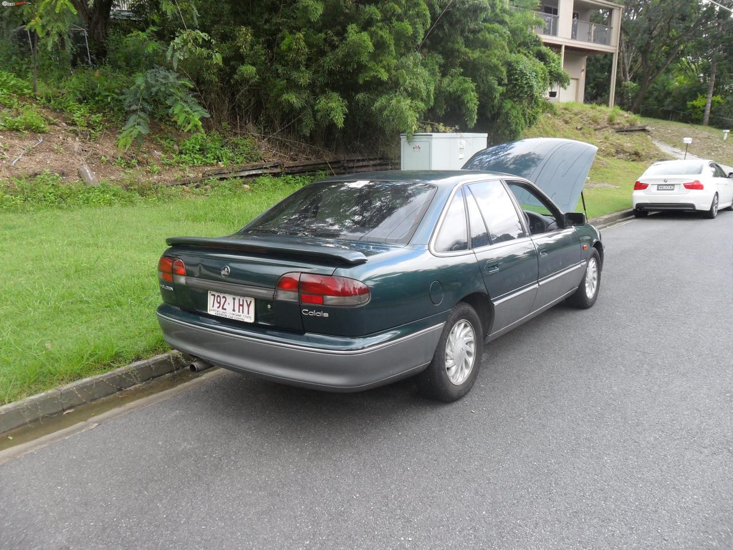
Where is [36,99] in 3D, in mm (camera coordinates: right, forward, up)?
(-6343, 10938, 3372)

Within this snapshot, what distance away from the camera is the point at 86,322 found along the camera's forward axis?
4.74 meters

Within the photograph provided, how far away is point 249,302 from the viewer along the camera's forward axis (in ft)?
10.9

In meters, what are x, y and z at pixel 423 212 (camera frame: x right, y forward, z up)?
(0.38, 3.81, 0.42)

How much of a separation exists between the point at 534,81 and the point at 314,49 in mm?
7153

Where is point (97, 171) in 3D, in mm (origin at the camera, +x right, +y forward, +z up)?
(-4733, 10000, 1816)

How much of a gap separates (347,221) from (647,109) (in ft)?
143

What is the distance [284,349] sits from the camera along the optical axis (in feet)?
10.3

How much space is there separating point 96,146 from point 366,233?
340 inches

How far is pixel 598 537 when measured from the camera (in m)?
2.48

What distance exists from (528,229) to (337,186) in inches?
64.5

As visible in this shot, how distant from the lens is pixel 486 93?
15.3m

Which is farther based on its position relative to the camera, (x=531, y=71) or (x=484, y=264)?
(x=531, y=71)

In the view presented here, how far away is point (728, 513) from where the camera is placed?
2637 mm

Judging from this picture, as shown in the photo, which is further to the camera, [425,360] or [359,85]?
[359,85]

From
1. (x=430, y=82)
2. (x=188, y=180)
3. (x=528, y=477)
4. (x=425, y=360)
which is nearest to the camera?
(x=528, y=477)

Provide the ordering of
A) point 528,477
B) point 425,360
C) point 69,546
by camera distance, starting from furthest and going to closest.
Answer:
point 425,360, point 528,477, point 69,546

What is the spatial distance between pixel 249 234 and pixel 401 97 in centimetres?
835

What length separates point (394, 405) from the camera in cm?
381

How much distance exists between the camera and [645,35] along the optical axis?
36.5m

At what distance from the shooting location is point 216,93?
12.2m

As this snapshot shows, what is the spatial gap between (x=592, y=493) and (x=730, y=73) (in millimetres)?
44224

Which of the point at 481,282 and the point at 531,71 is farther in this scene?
the point at 531,71
